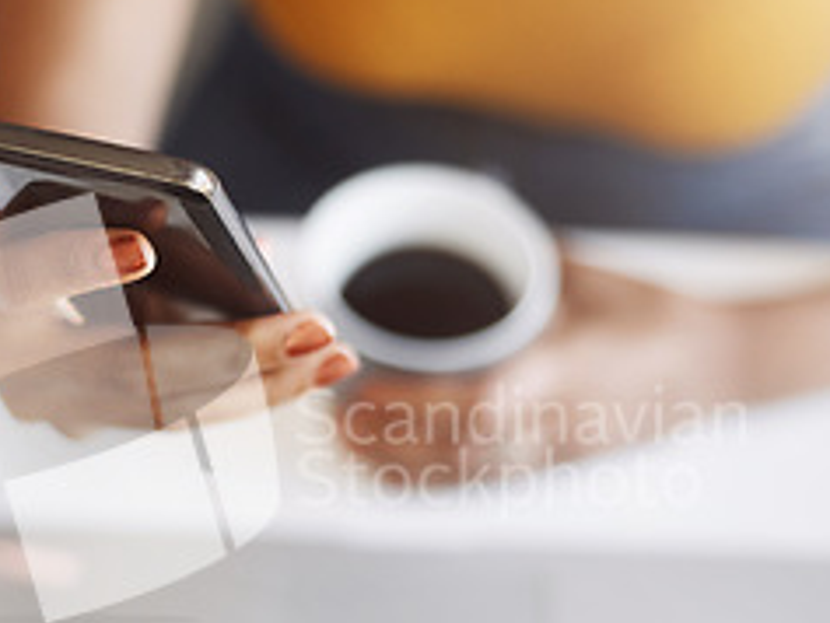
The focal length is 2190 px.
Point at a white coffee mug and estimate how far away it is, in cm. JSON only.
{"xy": [439, 229], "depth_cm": 73.7}
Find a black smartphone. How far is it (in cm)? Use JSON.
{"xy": [127, 201], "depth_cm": 57.3}
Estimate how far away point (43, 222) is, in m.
0.586
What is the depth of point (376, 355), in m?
0.701
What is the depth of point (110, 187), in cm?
56.9
